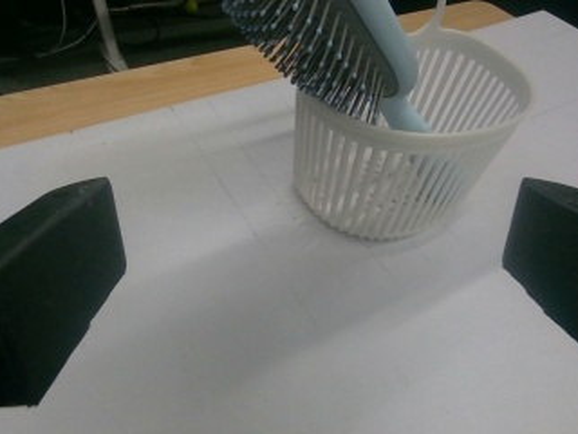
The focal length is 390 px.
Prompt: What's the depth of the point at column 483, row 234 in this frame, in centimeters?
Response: 27.4 cm.

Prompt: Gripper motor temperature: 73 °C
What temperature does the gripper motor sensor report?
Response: 73 °C

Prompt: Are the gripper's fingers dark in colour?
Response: Yes, they are dark.

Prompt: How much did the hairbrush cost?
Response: The photo can't show what the hairbrush cost.

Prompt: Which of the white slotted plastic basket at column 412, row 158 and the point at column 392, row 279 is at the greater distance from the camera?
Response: The point at column 392, row 279.

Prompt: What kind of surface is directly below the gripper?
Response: A flat white surface

